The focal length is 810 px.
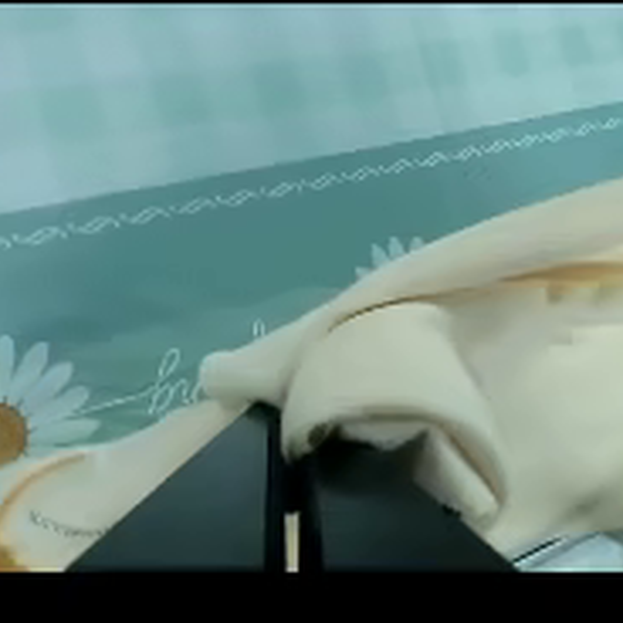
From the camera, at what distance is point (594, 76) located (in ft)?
2.432

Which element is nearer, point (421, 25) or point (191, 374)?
point (191, 374)

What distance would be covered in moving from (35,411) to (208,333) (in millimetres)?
120

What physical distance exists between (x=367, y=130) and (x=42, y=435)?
0.326 metres

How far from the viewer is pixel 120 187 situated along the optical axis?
20.74 inches

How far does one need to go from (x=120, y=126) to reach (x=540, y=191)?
0.358 meters

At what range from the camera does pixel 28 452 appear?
471 mm

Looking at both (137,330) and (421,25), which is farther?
(421,25)

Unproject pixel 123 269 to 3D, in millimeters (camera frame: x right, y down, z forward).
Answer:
(-120, -27, 517)

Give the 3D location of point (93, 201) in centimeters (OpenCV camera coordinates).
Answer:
(-13.9, -7.0, 51.7)

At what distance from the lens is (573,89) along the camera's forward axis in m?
0.728

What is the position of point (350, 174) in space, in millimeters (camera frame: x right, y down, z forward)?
(29, -103, 610)

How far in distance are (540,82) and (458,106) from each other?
0.314ft

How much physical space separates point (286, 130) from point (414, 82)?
0.422ft

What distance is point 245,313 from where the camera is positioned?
0.551 m

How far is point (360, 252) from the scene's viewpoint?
0.602 meters

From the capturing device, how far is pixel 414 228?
24.70 inches

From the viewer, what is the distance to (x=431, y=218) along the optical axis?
25.06 inches

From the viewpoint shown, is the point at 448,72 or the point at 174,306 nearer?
the point at 174,306

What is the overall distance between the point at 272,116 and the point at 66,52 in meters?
0.148

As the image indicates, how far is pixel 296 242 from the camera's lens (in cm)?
57.8
